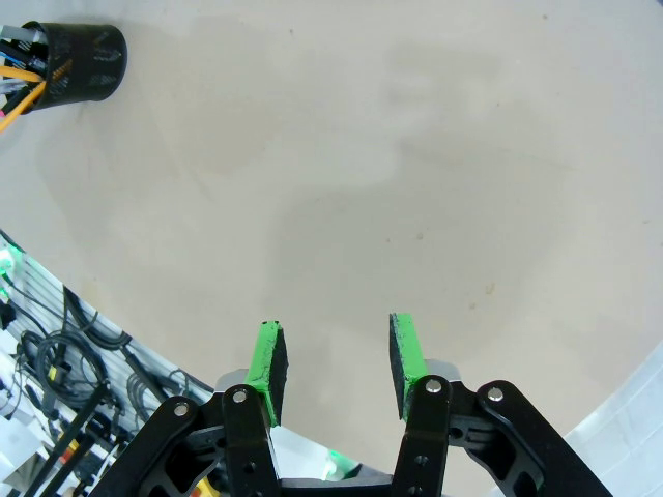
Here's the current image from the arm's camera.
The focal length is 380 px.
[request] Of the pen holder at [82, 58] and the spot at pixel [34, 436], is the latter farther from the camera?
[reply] Yes
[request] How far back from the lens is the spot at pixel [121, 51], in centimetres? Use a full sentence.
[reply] The z-distance from the camera to the spot at pixel [121, 51] is 27.5 centimetres.
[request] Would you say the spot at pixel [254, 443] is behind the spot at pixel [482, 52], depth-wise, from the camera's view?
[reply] No
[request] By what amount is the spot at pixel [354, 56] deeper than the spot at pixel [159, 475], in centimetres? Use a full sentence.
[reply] Along the optical axis, the spot at pixel [354, 56] is offset behind the spot at pixel [159, 475] by 17.6 centimetres.
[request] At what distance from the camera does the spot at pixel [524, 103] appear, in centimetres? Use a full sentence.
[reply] The camera sees the spot at pixel [524, 103] at a depth of 24.3 centimetres.
